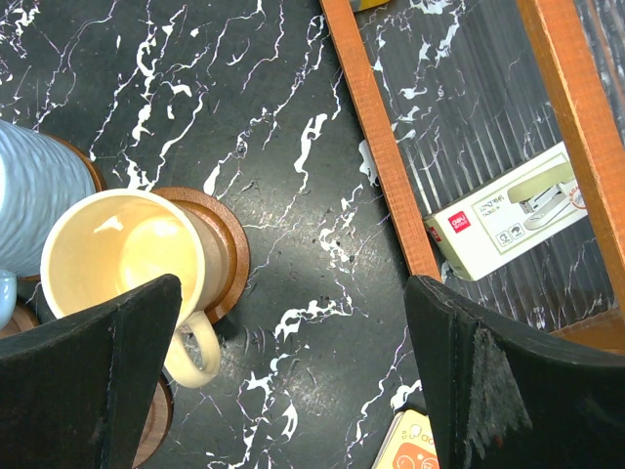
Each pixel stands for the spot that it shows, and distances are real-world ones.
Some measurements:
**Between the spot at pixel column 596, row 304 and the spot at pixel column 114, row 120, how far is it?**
Around 41.8 centimeters.

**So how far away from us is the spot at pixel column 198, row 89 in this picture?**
30.3 centimeters or so.

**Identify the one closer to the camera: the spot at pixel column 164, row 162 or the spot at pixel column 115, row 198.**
That's the spot at pixel column 115, row 198.

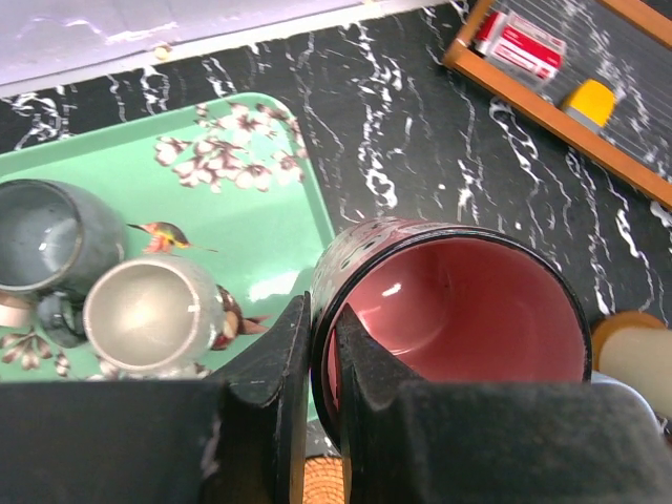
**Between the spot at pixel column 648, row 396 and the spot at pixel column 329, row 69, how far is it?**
Around 42.7 centimeters.

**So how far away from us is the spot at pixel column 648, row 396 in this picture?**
35.8 centimeters or so.

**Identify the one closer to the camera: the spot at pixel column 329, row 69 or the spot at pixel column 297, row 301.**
That's the spot at pixel column 297, row 301.

